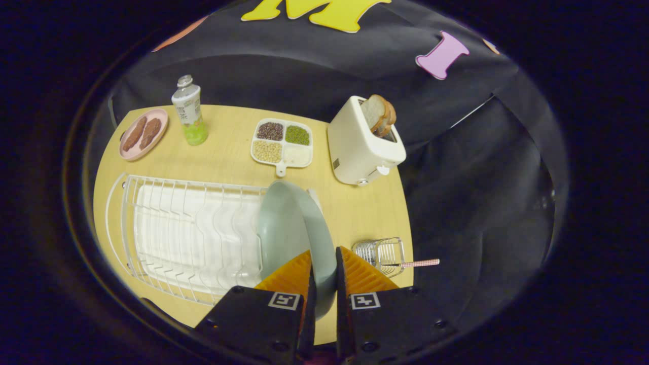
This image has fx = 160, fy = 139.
For this image, determine the depth of the bench @ 365,213.
A. 207 centimeters
B. 99 centimeters
C. 23 centimeters
D. 47 centimeters
D. 47 centimeters
Check whether the distance from the camera to the spot at pixel 295,178 exceeds 80 centimeters.
A. No
B. Yes
A. No
Next, the distance between the bench @ 365,213 and the spot at pixel 430,246.
A. 59 centimeters
B. 134 centimeters
C. 89 centimeters
A. 59 centimeters
Work out how far the spot at pixel 230,272 is from the camera's viewpoint.
A. 13 centimeters
B. 7 centimeters
C. 24 centimeters
D. 45 centimeters
C. 24 centimeters
depth from camera for the spot at pixel 426,229
A. 268 centimeters
B. 41 centimeters
C. 144 centimeters
D. 77 centimeters
D. 77 centimeters
which is deeper the spot at pixel 351,73 or the spot at pixel 427,277
A. the spot at pixel 351,73
B. the spot at pixel 427,277
B. the spot at pixel 427,277
Tell me the distance between the spot at pixel 426,229 and the spot at pixel 427,277.
A. 112 centimeters
B. 50 centimeters
C. 75 centimeters
D. 33 centimeters
D. 33 centimeters
